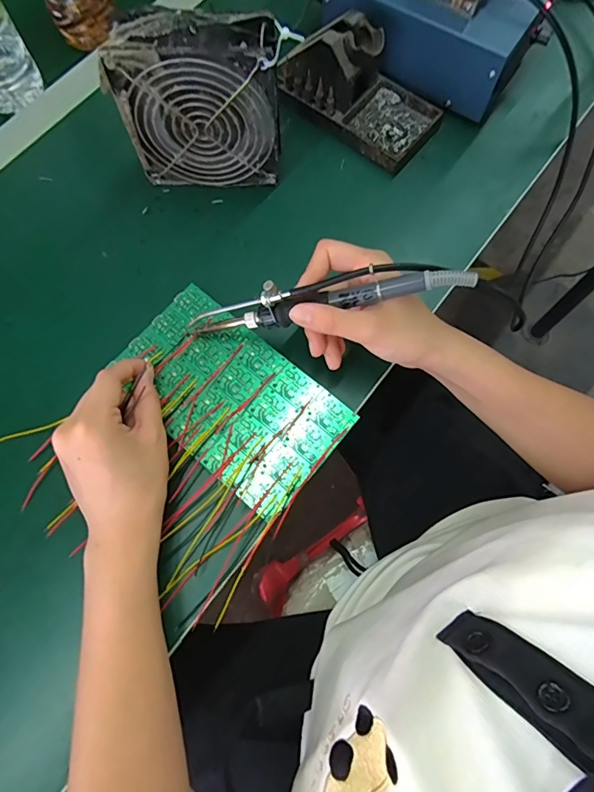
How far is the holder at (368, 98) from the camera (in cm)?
41.0
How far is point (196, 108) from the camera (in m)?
0.35
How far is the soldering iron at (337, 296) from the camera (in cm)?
31.5
